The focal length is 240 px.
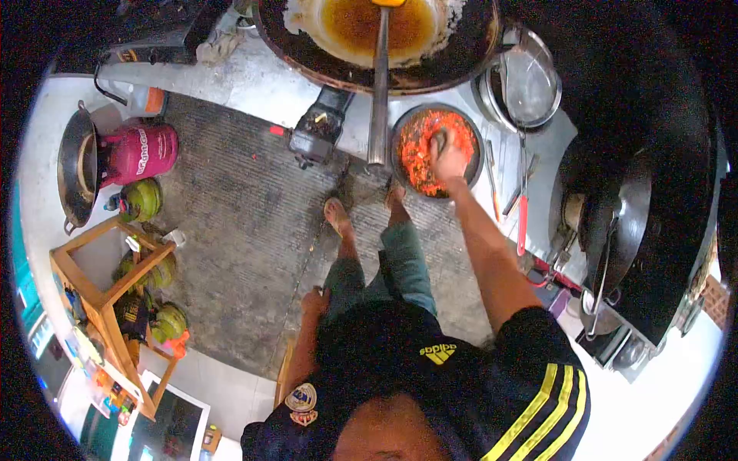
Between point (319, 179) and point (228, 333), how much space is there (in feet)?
4.018

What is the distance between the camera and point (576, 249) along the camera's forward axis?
75.2cm

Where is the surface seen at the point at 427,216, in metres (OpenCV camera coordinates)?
(0.299, -0.084, 1.299)

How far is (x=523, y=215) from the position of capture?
51.4 cm

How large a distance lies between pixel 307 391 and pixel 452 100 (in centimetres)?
68.3

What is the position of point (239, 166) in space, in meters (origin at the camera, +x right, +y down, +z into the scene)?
(-0.698, -0.341, 1.053)

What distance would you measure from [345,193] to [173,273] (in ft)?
3.936

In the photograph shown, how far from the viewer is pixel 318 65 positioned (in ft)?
1.039

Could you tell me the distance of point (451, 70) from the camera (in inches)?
14.61

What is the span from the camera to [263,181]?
1.089 m

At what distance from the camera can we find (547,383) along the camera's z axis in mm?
123

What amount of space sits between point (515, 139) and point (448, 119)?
266 millimetres

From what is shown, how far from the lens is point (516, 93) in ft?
1.544

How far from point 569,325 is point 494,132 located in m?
1.672

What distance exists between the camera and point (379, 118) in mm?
304

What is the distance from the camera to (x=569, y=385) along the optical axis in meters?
0.109

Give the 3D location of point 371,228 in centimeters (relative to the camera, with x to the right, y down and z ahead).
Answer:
(-1.2, -1.9, 125.1)
